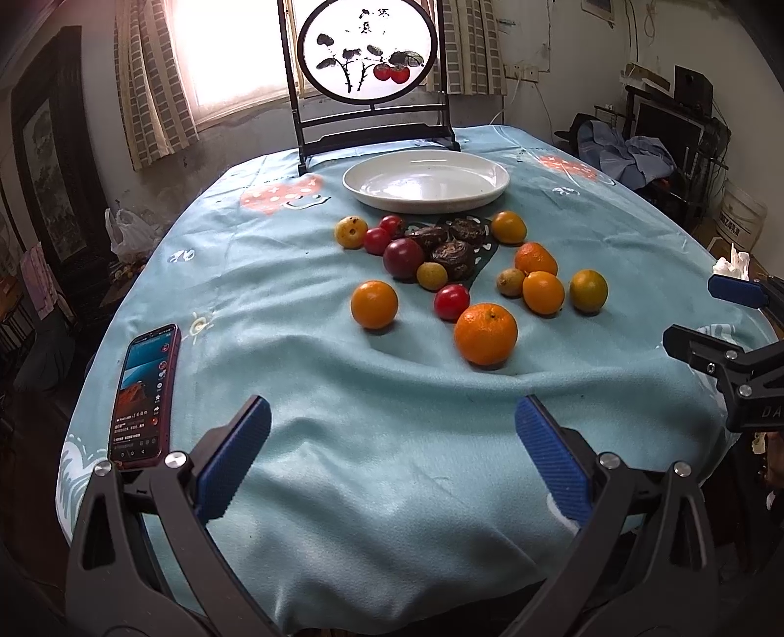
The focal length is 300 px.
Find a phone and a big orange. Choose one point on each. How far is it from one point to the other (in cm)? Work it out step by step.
Phone: at (142, 401), depth ≈ 19.4 cm
Big orange: at (485, 330), depth ≈ 19.4 cm
Offset across the image ≈ 29.6 cm
Depth offset = 19.4 - 19.4 = 0.0 cm
Straight-line distance = √(offset across the image² + depth offset²) = √(29.6² + 0.0²) = 29.6 cm
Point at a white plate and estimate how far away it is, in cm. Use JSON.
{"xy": [423, 180], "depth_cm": 46.7}
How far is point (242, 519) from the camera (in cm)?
13.0
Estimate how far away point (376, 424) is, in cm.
18.6
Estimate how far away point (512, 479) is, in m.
0.136
